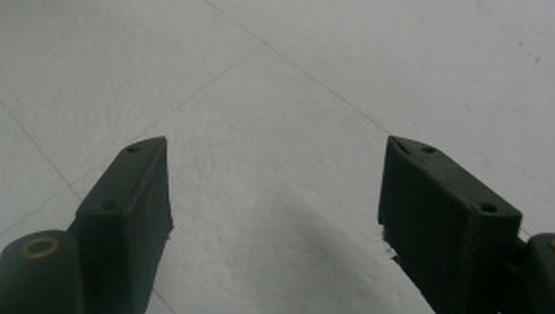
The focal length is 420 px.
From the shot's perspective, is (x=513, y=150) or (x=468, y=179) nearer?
(x=468, y=179)

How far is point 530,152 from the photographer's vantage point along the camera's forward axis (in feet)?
0.509

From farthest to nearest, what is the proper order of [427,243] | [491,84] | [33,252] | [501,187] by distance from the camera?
[491,84] → [501,187] → [427,243] → [33,252]

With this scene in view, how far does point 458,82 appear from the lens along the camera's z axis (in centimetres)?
16.8

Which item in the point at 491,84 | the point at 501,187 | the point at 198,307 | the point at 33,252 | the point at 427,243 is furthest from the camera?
the point at 491,84

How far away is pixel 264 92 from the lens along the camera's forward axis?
159mm

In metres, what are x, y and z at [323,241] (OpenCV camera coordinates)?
(0.014, 0.026, 0.133)

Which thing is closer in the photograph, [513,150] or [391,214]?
[391,214]

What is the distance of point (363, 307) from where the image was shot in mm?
125

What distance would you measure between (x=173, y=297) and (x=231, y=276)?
18mm

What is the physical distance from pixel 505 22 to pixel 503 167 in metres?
0.073

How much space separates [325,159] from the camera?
0.147 m

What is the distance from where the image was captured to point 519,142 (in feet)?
0.514

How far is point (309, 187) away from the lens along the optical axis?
0.142 m

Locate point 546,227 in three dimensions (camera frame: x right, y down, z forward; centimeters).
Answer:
(8.4, 2.2, 14.2)

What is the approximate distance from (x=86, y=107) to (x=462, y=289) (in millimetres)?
134

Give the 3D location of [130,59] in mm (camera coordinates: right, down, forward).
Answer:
(-59, -39, 163)

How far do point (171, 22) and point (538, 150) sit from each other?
148mm

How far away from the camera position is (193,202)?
0.136 m

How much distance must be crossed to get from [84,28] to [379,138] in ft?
0.419

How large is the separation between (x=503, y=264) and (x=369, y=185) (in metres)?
0.072

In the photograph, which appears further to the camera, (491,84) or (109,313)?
(491,84)

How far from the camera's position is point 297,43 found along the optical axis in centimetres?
17.3
